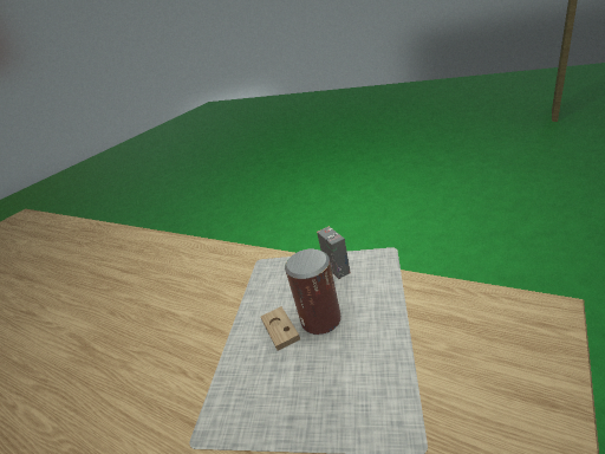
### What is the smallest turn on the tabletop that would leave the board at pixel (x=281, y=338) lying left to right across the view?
65°

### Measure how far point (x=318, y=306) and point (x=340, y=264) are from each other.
5.4 inches

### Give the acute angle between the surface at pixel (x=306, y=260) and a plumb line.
90°

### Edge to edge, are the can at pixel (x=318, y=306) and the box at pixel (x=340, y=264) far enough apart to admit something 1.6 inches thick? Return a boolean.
True

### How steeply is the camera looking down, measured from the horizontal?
31°

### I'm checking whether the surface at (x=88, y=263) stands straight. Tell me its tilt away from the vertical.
90°

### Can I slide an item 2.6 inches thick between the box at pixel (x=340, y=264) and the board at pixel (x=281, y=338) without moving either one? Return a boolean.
True

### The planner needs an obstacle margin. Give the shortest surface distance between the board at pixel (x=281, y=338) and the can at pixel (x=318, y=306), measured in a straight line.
0.5 inches

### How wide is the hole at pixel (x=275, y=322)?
0.8 inches

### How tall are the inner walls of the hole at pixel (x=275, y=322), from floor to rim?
0.2 inches

